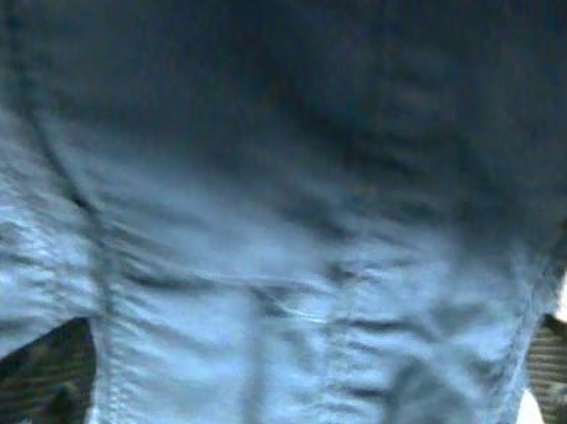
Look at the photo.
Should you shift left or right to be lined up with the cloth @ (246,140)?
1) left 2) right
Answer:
1)
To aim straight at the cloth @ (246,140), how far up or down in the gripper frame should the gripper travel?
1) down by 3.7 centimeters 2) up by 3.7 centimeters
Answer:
2)
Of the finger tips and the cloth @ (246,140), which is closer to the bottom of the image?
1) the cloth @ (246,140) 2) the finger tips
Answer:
2)
